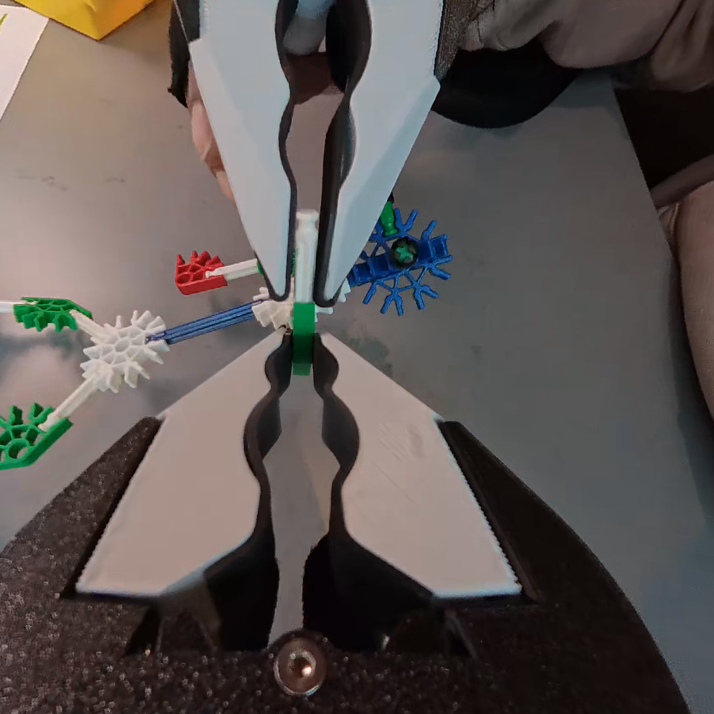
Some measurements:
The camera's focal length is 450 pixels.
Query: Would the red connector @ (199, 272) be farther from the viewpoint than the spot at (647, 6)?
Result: No.
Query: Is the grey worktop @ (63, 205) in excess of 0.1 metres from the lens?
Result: Yes.
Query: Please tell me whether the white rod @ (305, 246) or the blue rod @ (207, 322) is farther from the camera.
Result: The blue rod.
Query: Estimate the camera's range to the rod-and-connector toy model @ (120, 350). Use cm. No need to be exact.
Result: 17 centimetres.
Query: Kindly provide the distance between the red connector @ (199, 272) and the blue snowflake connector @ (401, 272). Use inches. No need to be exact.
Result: 3 inches.
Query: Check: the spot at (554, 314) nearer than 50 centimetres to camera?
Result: Yes.
